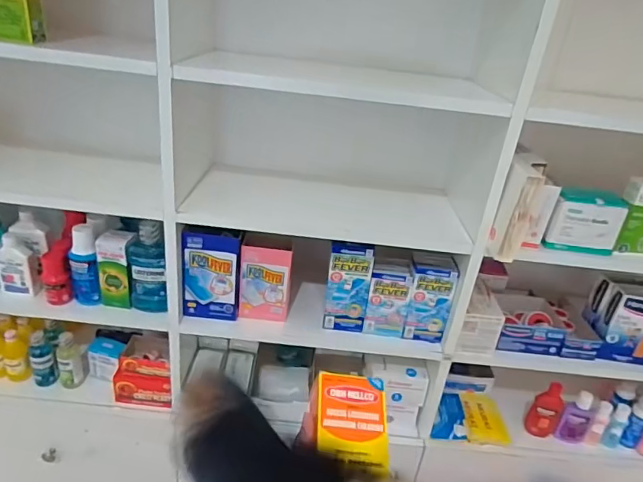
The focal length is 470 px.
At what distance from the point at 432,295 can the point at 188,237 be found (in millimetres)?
428

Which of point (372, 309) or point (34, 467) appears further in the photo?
point (34, 467)

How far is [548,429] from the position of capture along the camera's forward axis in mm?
945

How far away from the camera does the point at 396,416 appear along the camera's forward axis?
36.62 inches

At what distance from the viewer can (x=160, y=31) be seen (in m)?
0.613

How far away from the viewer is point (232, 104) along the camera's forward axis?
89.1cm

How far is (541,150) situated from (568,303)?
1.176ft

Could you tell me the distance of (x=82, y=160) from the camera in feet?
3.209

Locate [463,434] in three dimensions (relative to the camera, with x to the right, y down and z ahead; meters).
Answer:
(0.277, 0.378, 0.914)

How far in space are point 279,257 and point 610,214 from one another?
1.747 feet

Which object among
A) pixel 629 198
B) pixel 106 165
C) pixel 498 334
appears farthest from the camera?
pixel 106 165

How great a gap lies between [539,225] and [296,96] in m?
0.496

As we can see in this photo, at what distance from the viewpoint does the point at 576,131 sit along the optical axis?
3.400 ft

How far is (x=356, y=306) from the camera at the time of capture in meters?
0.834

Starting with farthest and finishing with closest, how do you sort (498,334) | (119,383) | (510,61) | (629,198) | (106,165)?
(106,165) → (119,383) → (498,334) → (629,198) → (510,61)

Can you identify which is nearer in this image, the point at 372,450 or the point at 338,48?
the point at 372,450

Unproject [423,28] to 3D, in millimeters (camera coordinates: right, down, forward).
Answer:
(193, -401, 883)

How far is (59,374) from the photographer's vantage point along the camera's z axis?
93.1 cm

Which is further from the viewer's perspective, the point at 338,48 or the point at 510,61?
the point at 338,48

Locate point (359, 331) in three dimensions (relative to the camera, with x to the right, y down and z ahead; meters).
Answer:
(0.070, 0.166, 0.857)

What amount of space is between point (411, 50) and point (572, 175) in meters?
0.476

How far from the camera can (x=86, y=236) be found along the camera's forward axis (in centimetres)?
79.3

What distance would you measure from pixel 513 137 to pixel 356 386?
439mm
